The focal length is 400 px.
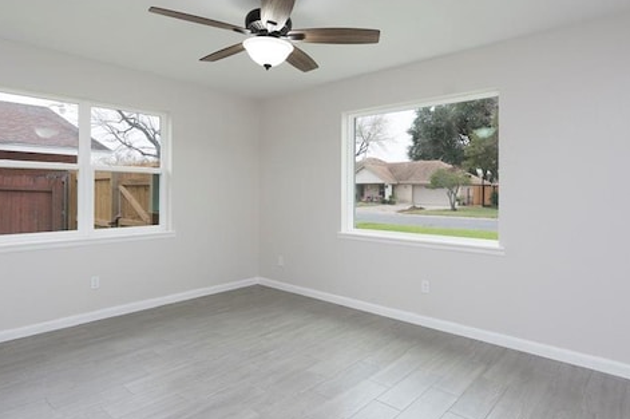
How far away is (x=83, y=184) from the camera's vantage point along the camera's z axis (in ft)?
12.8

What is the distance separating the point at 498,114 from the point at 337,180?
5.94 ft

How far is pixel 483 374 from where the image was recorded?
112 inches

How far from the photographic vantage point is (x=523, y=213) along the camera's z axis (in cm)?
323

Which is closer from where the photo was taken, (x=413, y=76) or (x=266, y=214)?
(x=413, y=76)

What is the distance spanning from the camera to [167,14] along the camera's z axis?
81.5 inches

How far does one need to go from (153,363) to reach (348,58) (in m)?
3.03

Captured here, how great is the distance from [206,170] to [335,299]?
7.12ft

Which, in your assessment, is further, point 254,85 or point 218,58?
point 254,85

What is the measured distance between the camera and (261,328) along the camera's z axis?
147 inches

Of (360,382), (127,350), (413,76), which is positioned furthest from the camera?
(413,76)

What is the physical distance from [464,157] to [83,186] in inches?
146

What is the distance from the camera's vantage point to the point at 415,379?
9.09 feet

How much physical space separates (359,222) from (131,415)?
294 cm

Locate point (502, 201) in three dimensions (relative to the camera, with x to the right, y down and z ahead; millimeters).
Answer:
(1577, -73, 3354)

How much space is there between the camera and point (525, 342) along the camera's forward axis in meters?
3.23

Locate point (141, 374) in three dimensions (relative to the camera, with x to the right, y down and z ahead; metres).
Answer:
(-1.21, 1.14, 2.81)

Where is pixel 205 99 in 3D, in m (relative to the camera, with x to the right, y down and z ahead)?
(-1.32, -1.33, 4.76)

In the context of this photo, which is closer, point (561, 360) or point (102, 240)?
point (561, 360)

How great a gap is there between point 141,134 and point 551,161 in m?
4.00

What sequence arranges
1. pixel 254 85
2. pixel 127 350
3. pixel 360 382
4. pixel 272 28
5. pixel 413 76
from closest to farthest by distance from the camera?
pixel 272 28 → pixel 360 382 → pixel 127 350 → pixel 413 76 → pixel 254 85

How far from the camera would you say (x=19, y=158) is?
3530 mm

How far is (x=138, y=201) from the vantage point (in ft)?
14.4
